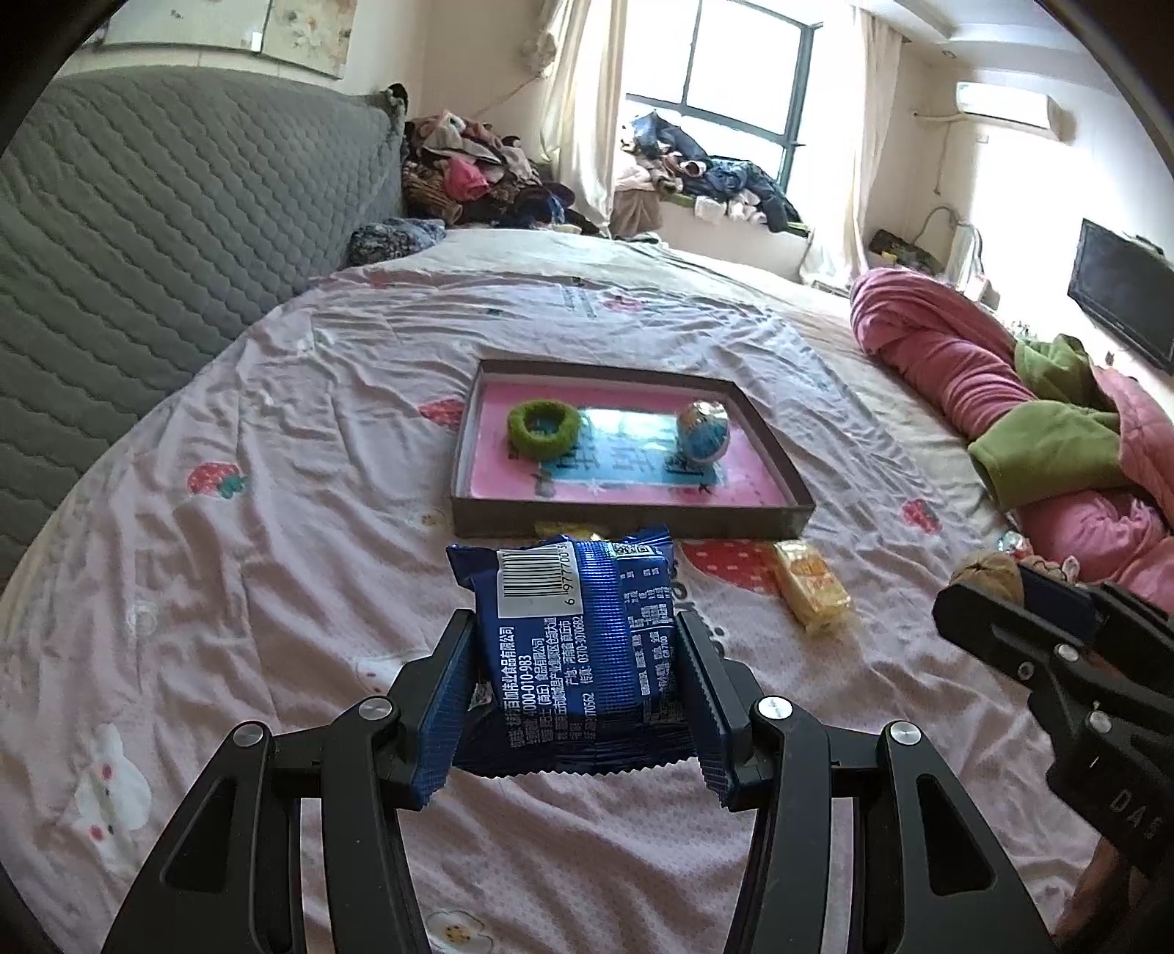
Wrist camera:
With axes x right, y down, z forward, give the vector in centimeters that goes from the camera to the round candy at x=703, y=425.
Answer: (11.2, -7.0, 39.8)
